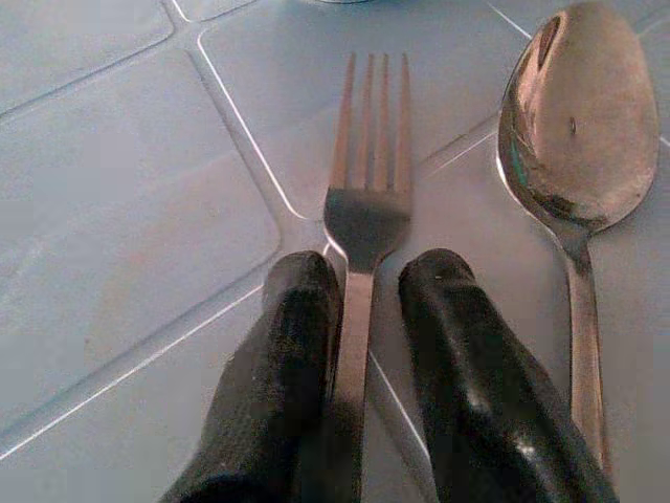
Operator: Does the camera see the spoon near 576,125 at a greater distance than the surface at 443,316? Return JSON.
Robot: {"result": true}
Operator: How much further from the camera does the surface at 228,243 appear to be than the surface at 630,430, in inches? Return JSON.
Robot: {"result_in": 1.1}
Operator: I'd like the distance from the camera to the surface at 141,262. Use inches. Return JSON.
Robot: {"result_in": 4.5}
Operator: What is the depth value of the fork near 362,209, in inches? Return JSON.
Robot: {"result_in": 4.5}
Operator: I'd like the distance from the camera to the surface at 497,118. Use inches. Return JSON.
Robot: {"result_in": 5.1}
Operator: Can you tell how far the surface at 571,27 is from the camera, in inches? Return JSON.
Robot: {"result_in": 4.5}
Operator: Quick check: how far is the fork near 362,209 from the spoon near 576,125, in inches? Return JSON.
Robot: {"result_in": 2.5}
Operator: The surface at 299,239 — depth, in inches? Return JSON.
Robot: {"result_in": 4.4}
